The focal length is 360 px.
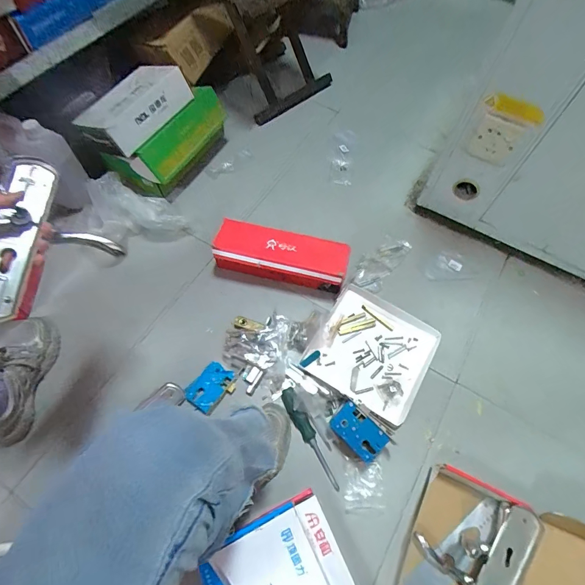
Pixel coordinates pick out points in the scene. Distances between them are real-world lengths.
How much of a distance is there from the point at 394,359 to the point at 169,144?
0.699m

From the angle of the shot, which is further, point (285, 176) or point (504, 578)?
point (285, 176)

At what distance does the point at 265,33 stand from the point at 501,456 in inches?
46.11

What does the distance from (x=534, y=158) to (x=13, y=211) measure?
0.835m

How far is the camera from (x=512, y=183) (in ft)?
2.437

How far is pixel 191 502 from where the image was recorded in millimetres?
247

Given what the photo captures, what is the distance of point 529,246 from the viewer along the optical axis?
2.680 feet

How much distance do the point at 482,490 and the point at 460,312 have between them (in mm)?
355

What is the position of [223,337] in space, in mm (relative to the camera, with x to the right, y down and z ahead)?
(-144, 94, 748)

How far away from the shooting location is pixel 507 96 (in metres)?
0.613

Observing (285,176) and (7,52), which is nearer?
(7,52)

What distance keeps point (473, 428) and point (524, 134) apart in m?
0.552

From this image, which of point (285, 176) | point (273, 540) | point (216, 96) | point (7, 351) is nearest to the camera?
point (273, 540)

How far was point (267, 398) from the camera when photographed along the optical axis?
70.3 cm

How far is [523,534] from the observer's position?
21.98 inches

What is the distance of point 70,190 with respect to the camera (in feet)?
2.741

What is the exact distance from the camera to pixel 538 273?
0.843 metres

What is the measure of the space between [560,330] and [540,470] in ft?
1.038

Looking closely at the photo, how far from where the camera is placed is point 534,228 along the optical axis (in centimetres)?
79.4

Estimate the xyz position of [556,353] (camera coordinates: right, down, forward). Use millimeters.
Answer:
(562, 130, 767)

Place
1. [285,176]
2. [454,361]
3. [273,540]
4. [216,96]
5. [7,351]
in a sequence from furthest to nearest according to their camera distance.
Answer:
[285,176], [216,96], [454,361], [7,351], [273,540]

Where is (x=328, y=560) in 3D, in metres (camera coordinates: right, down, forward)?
(0.054, 0.402, 0.541)

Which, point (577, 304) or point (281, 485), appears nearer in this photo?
point (281, 485)
